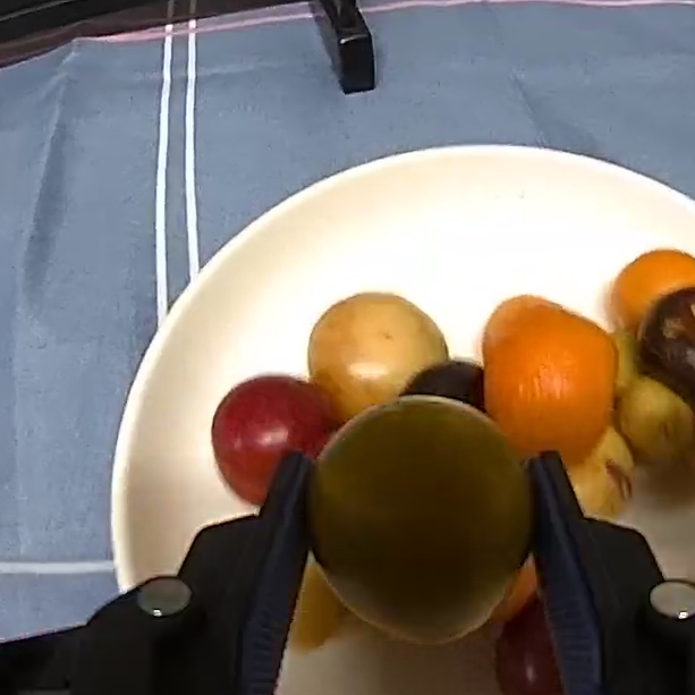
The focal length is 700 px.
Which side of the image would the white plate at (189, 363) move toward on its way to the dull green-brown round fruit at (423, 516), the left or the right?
right

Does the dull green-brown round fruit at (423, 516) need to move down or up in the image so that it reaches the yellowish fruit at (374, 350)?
up

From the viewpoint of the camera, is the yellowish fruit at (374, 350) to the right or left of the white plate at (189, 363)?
right

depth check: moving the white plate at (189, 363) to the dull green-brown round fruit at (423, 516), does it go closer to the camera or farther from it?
closer

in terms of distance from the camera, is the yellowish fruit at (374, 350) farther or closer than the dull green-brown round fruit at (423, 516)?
farther

